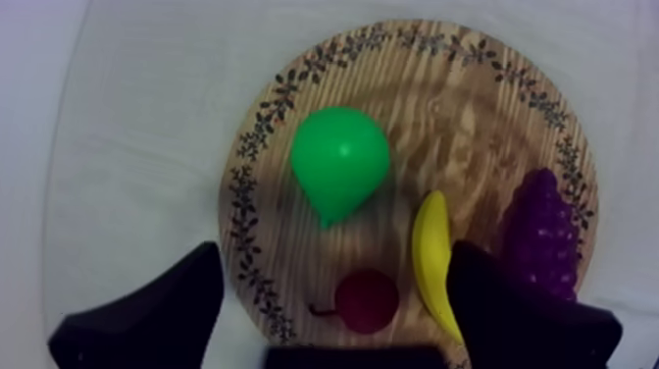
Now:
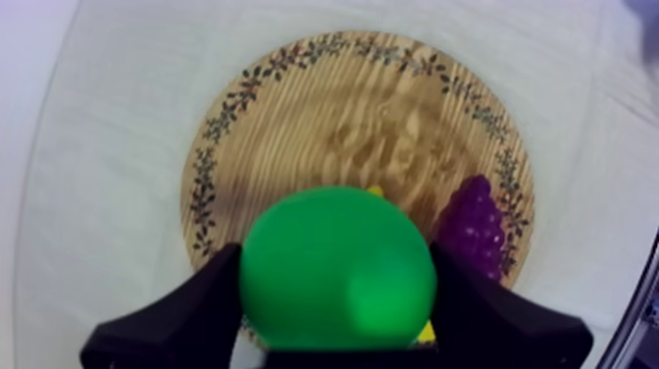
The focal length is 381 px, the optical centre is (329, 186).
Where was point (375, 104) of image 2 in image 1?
[425, 100]
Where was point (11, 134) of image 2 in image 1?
[22, 170]
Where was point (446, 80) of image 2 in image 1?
[498, 67]
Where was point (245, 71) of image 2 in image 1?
[278, 76]
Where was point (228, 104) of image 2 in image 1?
[263, 115]
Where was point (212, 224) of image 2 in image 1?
[257, 251]
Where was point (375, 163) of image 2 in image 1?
[432, 165]
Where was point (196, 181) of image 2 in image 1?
[235, 204]
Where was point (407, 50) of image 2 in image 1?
[454, 37]
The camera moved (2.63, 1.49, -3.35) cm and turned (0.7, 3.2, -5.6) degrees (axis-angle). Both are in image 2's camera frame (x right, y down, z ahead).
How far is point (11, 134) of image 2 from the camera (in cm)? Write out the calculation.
Match in image 1: (22, 170)
Lens distortion: too large to triangulate
Estimated depth ≈ 36.0 cm
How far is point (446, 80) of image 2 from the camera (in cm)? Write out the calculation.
Match in image 1: (498, 67)
Lens distortion: too large to triangulate
Estimated depth ≈ 32.0 cm
